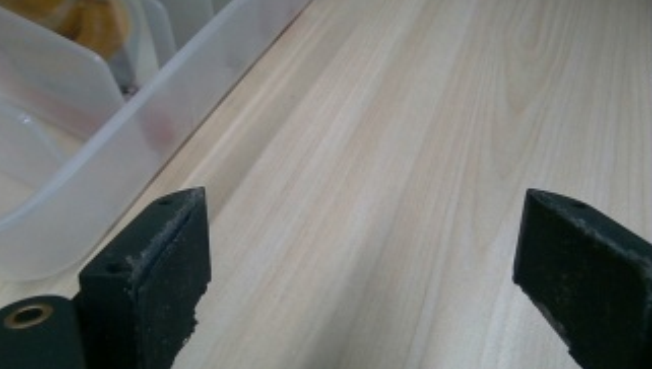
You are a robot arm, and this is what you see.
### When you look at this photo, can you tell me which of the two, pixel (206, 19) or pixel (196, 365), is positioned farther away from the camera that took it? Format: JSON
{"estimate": "pixel (206, 19)"}

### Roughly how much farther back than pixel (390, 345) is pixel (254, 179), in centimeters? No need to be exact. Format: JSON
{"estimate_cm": 3}

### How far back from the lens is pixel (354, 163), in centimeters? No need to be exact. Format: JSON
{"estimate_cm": 19}

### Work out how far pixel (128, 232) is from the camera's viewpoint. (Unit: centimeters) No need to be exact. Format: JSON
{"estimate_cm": 8}

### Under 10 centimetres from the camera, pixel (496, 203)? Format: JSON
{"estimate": false}

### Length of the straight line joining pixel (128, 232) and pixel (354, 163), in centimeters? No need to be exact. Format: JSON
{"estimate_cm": 12}

